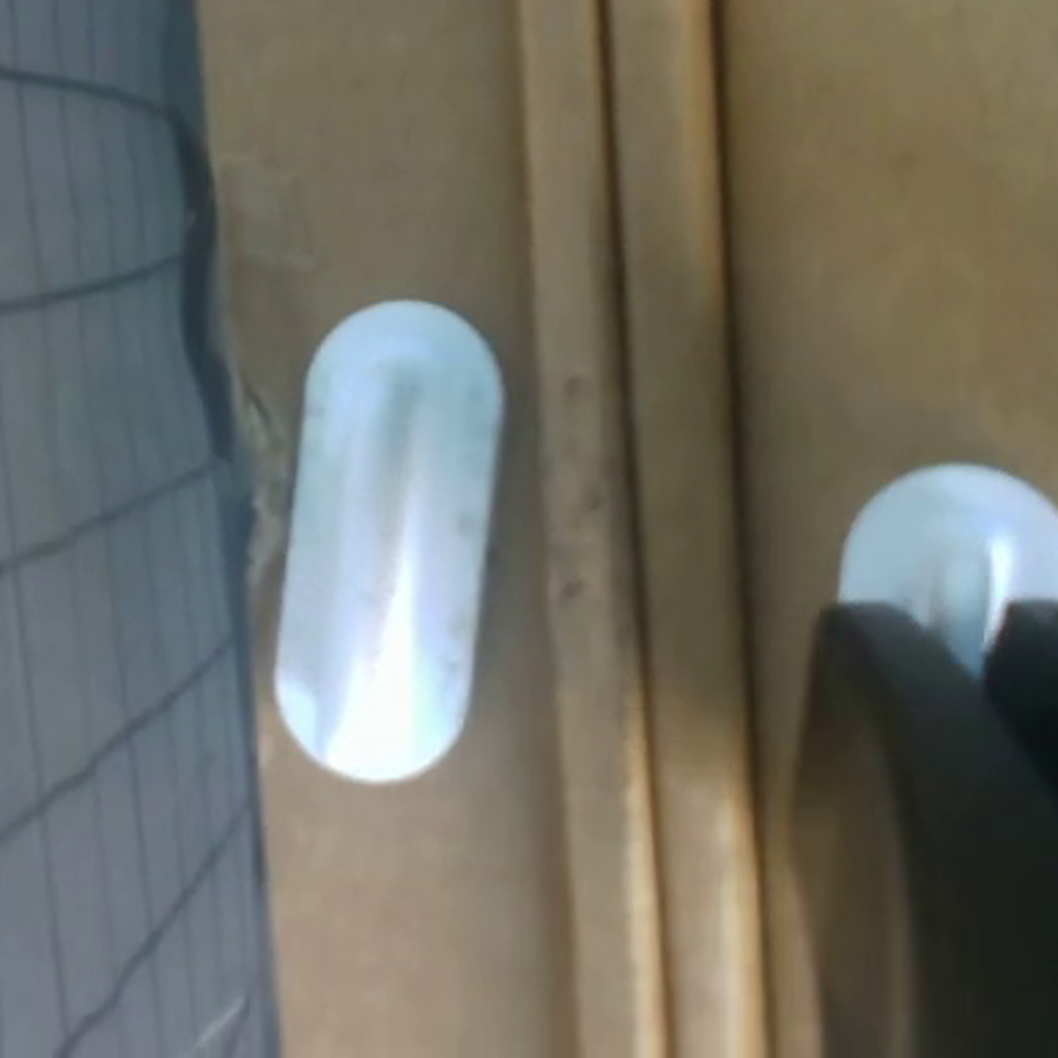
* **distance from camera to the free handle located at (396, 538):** 132 mm
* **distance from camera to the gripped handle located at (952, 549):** 122 mm
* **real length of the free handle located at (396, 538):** 40 mm
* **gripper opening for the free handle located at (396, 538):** 16 mm
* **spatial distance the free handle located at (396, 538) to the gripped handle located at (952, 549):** 41 mm
